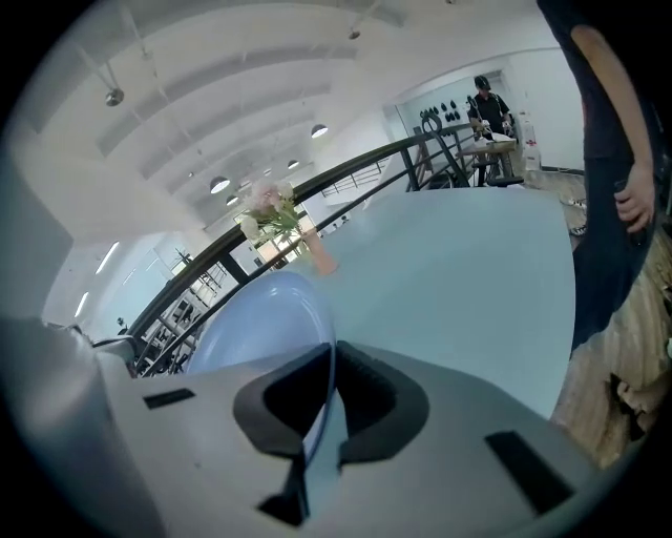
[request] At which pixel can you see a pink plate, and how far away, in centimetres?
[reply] Not in frame
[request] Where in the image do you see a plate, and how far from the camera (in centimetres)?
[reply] (258, 322), 19 centimeters
